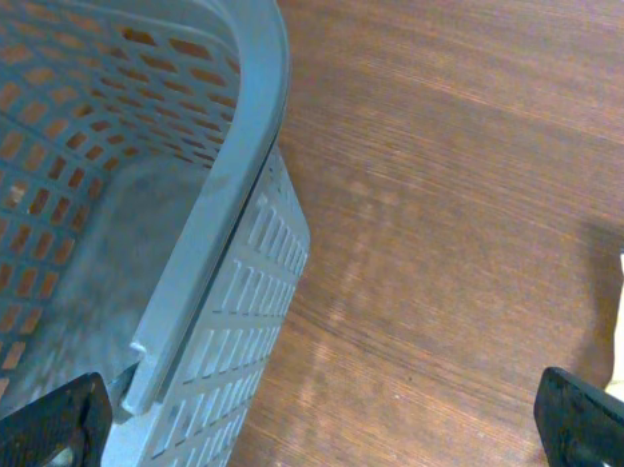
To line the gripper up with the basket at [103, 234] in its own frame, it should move 227 mm left and 115 mm down.
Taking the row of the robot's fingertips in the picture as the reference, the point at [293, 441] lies below it.
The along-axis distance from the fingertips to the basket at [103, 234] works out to 327 mm.
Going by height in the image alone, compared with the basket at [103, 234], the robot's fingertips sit lower.
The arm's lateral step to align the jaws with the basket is 227 mm left.
